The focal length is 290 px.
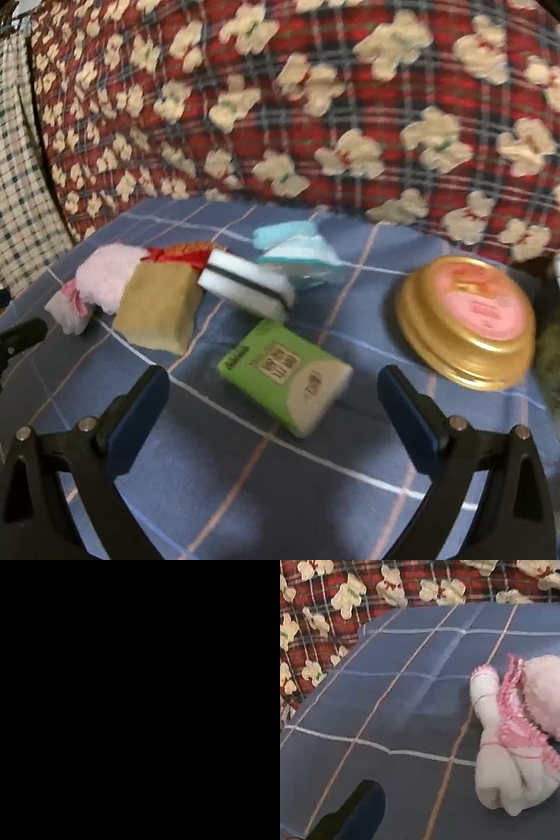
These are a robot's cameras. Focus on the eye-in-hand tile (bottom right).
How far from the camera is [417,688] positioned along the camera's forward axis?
283mm

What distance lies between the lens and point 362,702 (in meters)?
0.290

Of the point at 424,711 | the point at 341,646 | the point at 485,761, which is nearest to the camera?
the point at 485,761

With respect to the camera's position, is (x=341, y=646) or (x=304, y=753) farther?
(x=341, y=646)

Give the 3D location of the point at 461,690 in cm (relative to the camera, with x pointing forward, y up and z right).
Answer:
(26.4, 0.9, 3.8)

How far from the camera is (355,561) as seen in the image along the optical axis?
0.446 meters

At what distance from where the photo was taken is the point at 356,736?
25.4 centimetres

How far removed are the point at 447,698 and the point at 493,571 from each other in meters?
0.211

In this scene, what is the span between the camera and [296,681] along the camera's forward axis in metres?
0.667

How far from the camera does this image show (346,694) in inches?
12.17

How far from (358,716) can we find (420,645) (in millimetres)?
123

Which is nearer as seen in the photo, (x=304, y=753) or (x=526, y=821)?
(x=526, y=821)

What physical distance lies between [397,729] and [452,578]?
0.262 m

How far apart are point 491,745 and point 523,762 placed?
20 millimetres

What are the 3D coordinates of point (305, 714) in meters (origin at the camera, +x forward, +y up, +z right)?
(0.305, -0.015, -0.127)

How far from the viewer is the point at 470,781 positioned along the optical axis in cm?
19.1

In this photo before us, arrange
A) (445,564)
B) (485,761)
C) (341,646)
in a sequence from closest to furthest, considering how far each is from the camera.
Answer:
(485,761)
(445,564)
(341,646)

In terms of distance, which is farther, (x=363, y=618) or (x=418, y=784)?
(x=363, y=618)

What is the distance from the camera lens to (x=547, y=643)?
0.946 feet

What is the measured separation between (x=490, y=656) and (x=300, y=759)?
0.213 metres

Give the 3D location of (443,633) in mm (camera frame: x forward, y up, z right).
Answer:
(355, 81, 28)

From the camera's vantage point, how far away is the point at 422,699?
0.269 m

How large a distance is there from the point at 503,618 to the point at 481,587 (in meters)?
0.075
